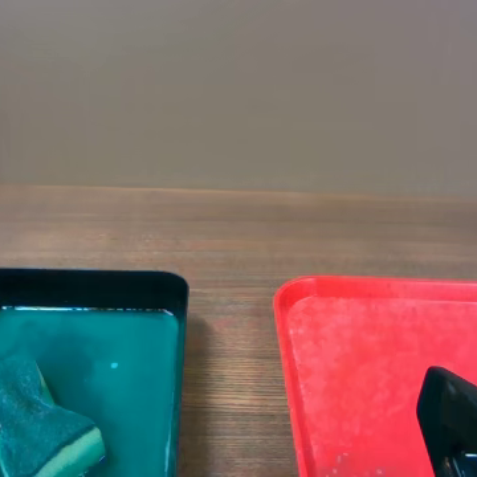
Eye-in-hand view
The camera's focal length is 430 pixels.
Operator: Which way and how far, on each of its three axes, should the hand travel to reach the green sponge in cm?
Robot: left: 8 cm, down: 13 cm, forward: 9 cm
